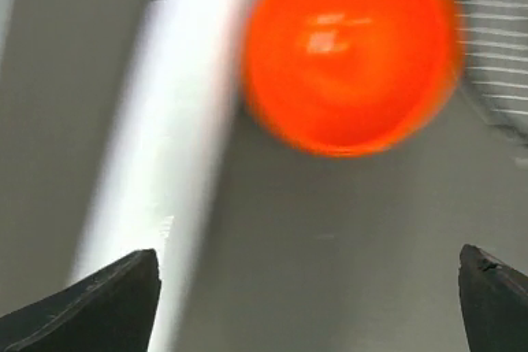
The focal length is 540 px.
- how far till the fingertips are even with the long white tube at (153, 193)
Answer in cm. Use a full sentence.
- Only counting the approach direction, the long white tube at (153, 193) is forward of the fingertip plane by 11.8 centimetres.
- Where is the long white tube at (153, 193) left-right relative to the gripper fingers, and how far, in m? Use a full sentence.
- Relative to the jaws, the side-to-side position of the long white tube at (153, 193) is 0.089 metres to the left.
